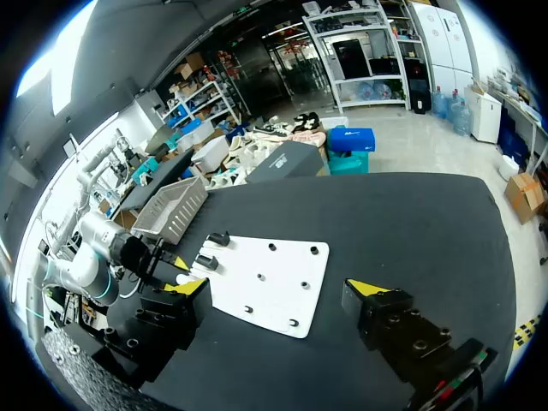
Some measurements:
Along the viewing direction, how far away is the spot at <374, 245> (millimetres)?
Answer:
259
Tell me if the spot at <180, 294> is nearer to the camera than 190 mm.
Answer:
yep
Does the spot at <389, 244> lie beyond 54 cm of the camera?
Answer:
nope
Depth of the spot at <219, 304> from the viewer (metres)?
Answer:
0.292
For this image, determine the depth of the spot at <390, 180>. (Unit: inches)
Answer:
12.9
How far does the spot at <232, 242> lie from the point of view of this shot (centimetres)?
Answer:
38.2
